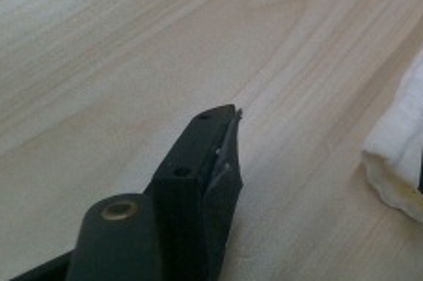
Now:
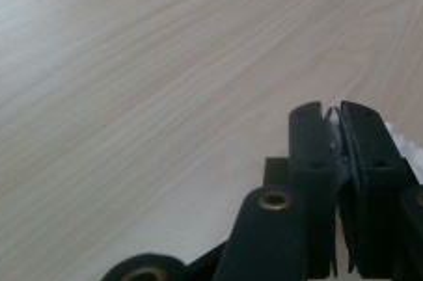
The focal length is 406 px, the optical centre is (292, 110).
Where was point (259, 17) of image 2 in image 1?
out of view
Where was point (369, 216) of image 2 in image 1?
on the gripper
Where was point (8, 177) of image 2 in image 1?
out of view
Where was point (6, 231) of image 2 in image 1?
out of view
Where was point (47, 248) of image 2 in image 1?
[4, 80]
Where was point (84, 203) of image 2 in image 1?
[58, 30]
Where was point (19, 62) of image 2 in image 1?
out of view
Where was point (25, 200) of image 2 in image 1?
out of view
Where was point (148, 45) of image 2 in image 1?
out of view
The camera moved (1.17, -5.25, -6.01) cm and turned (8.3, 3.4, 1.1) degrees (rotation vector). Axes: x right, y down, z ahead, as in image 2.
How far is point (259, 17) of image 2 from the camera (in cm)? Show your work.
In image 1: out of view, so can't triangulate
Estimated depth ≈ 31.2 cm
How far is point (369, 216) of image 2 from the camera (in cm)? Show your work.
In image 1: it moves with the camera, so can't triangulate
Estimated depth ≈ 7.7 cm
